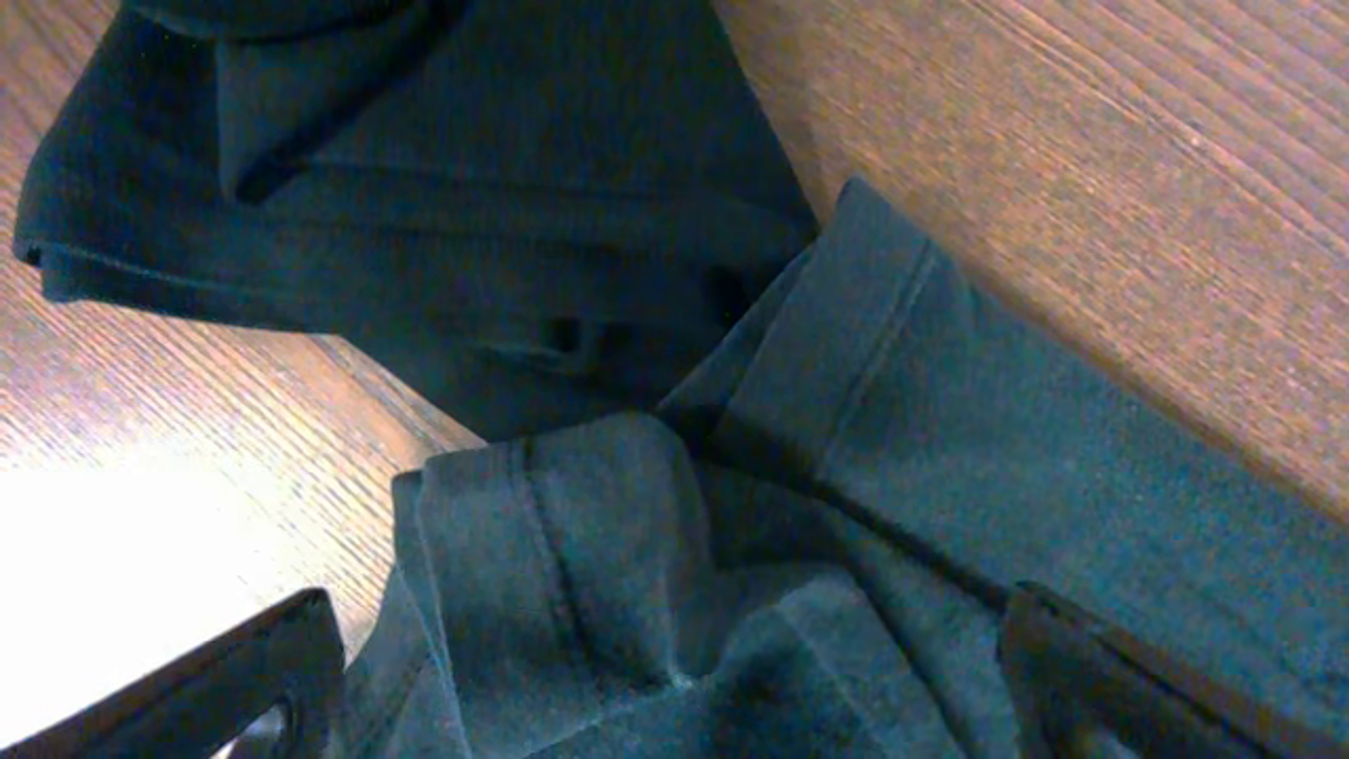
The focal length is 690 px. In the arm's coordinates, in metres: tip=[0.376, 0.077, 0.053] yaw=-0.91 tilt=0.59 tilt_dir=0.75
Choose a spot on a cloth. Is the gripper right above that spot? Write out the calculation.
Cloth: pixel (700, 580)
Where the gripper would land: (678, 592)
Offset right in the picture ≈ 0.004 m
Offset up in the picture ≈ 0.002 m
Picture right, in the arm's axes = (cos(yaw), sin(yaw)) = (cos(-0.91), sin(-0.91)) = (0.614, -0.790)
Picture up, in the arm's axes = (-sin(yaw), cos(yaw)) = (0.790, 0.614)
Move = offset right · picture right + offset up · picture up = 0.004 · (0.614, -0.790) + 0.002 · (0.790, 0.614) = (0.004, -0.002) m
New position = tip + move = (0.376, 0.077) + (0.004, -0.002) = (0.380, 0.075) m
Distance to move = √(0.004² + (-0.002)²) = 0.004 m
Lined up (within 0.02 m)? 0.004 < 0.02, so yes
